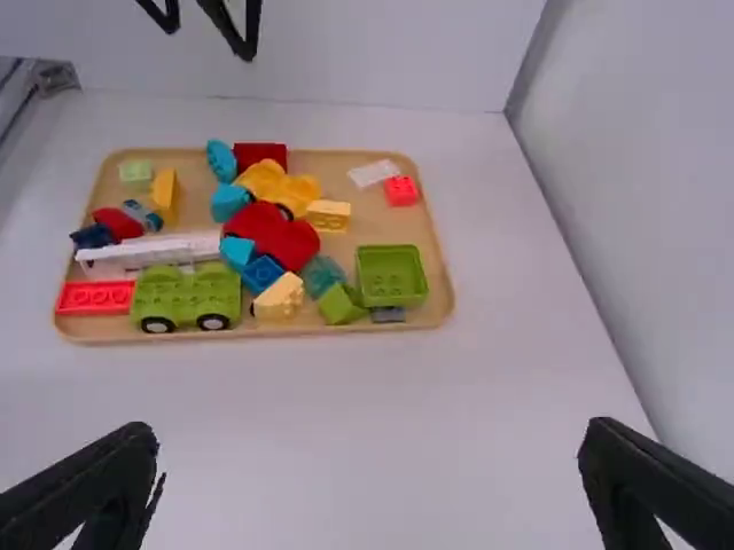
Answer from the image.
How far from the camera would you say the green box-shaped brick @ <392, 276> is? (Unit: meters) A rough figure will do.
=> 0.44 metres
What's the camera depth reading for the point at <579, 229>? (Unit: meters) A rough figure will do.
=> 0.57 metres
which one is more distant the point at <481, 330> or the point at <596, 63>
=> the point at <596, 63>
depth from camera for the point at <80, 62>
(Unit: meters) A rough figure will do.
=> 0.59 metres
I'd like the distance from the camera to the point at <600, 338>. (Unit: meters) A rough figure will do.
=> 0.48 metres
